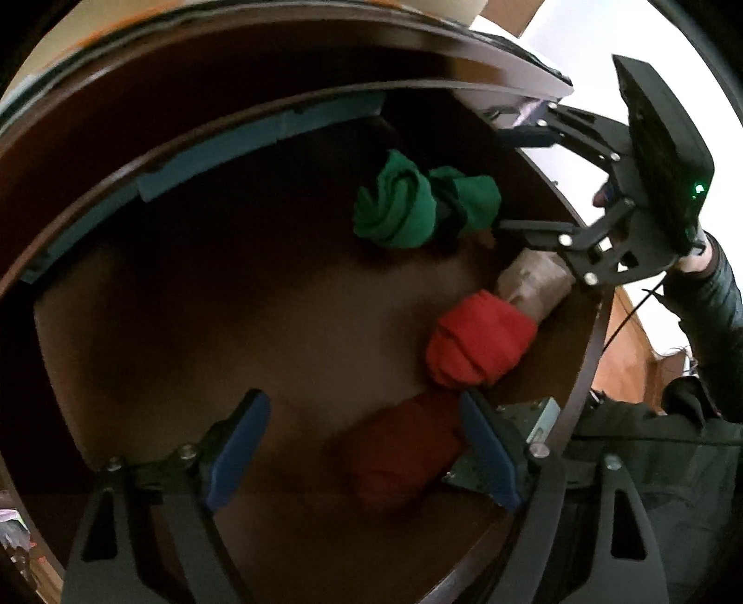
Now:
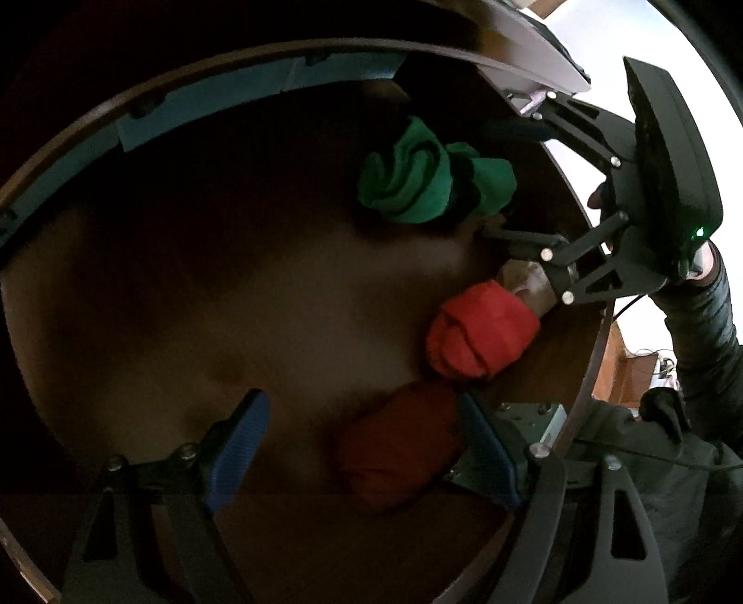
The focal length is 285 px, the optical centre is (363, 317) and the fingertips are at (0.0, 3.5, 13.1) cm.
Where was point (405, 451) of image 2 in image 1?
[402, 451]
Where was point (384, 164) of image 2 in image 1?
[371, 196]
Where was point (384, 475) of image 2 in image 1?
[385, 475]
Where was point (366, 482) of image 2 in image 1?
[366, 482]
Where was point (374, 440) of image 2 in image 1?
[373, 442]
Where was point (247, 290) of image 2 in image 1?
[258, 317]
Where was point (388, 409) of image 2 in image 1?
[389, 415]
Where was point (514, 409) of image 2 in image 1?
[509, 409]
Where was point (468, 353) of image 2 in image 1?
[465, 362]
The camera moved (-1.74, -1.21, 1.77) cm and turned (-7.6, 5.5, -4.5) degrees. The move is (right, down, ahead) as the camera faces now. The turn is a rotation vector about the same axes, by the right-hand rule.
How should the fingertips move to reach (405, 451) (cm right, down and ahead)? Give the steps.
Same point in image 1: (402, 451)
Lens distortion: small
Corrected for the turn = (402, 451) rotated by (7.6, -5.5, 4.5) degrees = (365, 408)
Shift in y = 408 - 451 = -43 px
Pixels from centre = 408 - 317 = 91 px
Depth = (focal length * move down - pixels from centre * move ahead) / shift = (285 * (-1.21) - 91 * 1.77) / (-43) = (-344.85 - 161.07) / (-43) = -505.92 / (-43) = 11.8 cm
Right of the camera ~ 1.9 cm
Down from the camera ~ 6.0 cm
From the fingertips = (right, down, depth) - fingertips = (1.9, 6.0, 11.8) - (0.0, 3.5, 13.1) = (1.9, 2.5, -1.3) cm
Between the fingers? no
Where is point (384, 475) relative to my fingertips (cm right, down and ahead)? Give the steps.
Same point in image 1: (385, 475)
Lens distortion: large, but it has little effect on this depth
Corrected for the turn = (385, 475) rotated by (7.6, -5.5, 4.5) degrees = (347, 429)
Shift in y = 429 - 475 = -46 px
Pixels from centre = 429 - 317 = 112 px
Depth = (focal length * move down - pixels from centre * move ahead) / shift = (285 * (-1.21) - 112 * 1.77) / (-46) = (-344.85 - 198.24) / (-46) = -543.09 / (-46) = 11.8 cm
Right of the camera ~ 1.0 cm
Down from the camera ~ 7.3 cm
From the fingertips = (right, down, depth) - fingertips = (1.0, 7.3, 11.8) - (0.0, 3.5, 13.1) = (1.0, 3.8, -1.3) cm
Between the fingers? no
